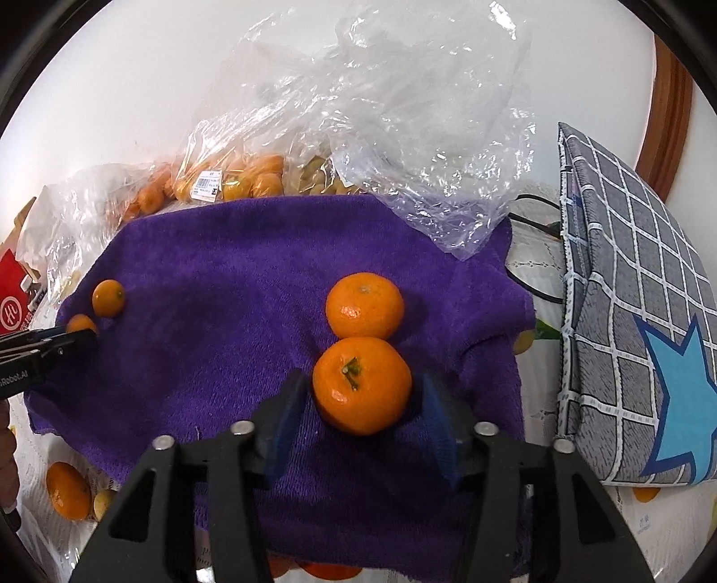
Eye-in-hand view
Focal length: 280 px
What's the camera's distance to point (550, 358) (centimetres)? 14.2
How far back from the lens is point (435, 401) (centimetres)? 9.1
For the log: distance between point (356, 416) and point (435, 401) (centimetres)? 3.0
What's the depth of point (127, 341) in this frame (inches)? 6.0
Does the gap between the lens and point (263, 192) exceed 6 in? yes
